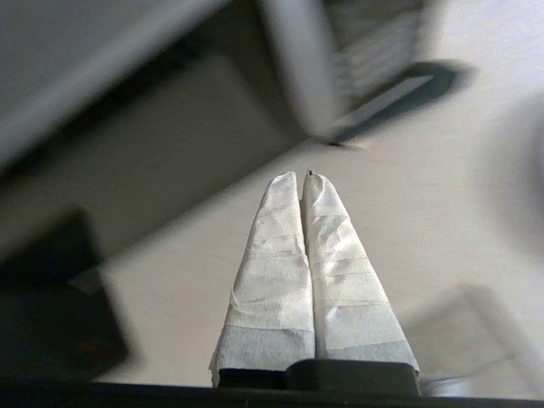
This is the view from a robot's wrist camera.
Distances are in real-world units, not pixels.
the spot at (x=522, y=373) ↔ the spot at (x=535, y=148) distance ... 0.224 metres
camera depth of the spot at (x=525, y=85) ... 0.390 metres
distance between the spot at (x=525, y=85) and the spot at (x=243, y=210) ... 0.338 metres
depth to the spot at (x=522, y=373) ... 0.355 metres
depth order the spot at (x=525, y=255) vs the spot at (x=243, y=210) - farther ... the spot at (x=243, y=210)
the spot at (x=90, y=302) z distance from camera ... 0.482 metres
